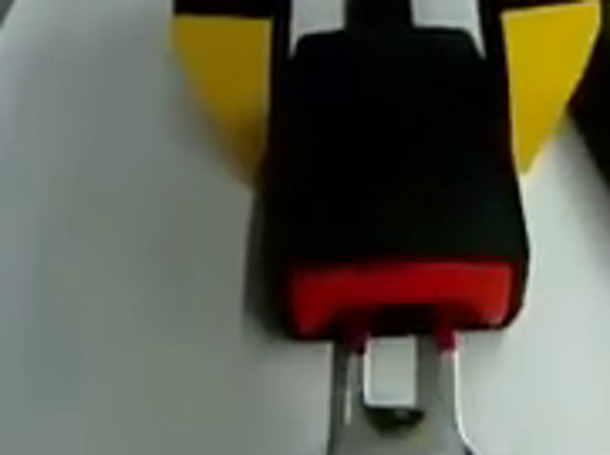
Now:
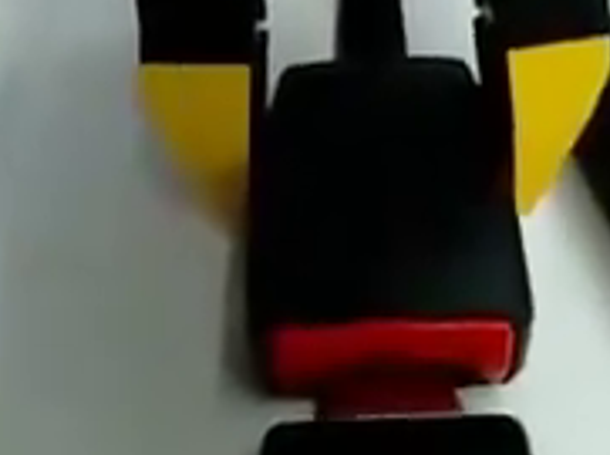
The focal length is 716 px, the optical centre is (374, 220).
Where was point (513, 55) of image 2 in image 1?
[507, 17]
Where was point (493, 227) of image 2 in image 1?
[493, 183]
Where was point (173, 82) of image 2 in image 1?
[203, 33]
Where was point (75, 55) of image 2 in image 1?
[104, 27]
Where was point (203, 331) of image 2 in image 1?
[223, 276]
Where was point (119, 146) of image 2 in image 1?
[145, 109]
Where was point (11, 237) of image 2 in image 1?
[42, 192]
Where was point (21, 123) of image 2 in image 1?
[52, 88]
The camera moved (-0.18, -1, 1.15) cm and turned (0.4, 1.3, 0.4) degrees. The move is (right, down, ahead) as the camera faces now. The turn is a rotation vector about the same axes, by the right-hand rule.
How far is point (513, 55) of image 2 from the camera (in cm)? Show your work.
In image 1: (507, 17)
Lens distortion: too large to triangulate
Depth ≈ 13.2 cm
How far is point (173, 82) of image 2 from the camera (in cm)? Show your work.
In image 1: (203, 33)
Lens distortion: too large to triangulate
Depth ≈ 13.1 cm
